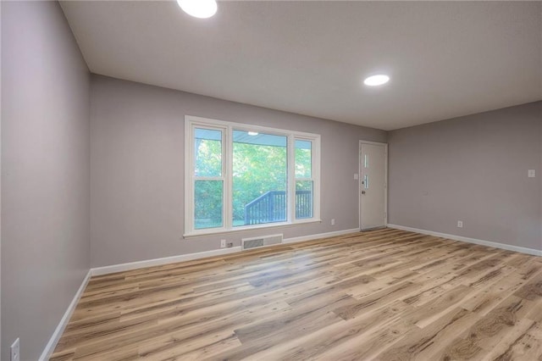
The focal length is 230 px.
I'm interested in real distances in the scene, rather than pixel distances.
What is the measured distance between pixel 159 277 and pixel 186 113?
2113 millimetres

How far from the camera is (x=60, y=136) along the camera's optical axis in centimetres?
171

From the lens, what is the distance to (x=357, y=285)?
2.46m

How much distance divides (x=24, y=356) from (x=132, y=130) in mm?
2314

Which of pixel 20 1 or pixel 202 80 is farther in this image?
pixel 202 80

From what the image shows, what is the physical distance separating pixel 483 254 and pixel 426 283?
6.05ft

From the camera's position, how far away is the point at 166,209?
3.06 m

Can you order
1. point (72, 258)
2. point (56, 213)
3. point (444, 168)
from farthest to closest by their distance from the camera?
1. point (444, 168)
2. point (72, 258)
3. point (56, 213)

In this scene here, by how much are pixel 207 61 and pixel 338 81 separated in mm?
1565

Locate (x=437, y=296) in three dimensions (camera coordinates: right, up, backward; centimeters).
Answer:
(161, -112, -222)

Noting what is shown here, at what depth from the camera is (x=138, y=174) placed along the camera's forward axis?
2896 millimetres

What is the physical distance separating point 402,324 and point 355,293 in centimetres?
51

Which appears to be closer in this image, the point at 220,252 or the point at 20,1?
the point at 20,1

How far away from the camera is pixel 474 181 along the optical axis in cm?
418

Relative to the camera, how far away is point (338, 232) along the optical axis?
4.70 m

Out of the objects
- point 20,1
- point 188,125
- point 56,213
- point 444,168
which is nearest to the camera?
point 20,1

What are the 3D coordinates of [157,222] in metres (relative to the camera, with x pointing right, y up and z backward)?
(-1.49, -0.55, -3.00)

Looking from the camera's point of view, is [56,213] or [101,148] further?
[101,148]

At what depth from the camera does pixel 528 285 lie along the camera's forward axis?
2.47m

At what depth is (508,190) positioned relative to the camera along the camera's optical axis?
12.4ft

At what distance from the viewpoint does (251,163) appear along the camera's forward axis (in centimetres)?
386

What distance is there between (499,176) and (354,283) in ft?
11.4

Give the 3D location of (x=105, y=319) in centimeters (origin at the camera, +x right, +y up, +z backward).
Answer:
(-133, -112, -184)
